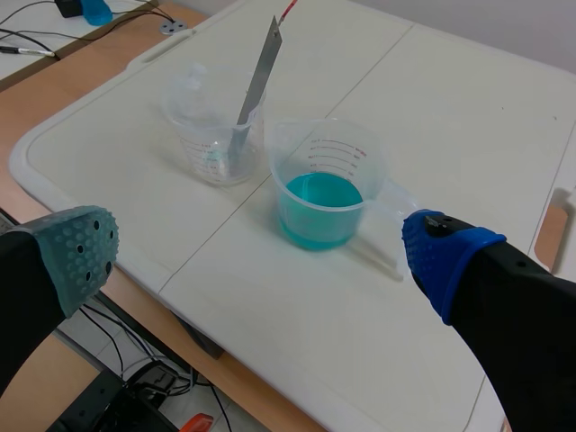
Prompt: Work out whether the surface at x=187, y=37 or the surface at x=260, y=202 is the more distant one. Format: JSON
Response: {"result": "surface at x=187, y=37"}

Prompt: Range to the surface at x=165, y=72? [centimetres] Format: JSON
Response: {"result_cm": 47.5}

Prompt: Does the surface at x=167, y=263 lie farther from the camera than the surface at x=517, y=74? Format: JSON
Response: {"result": false}

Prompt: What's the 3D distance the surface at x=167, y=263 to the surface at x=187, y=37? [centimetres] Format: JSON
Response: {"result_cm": 38.0}

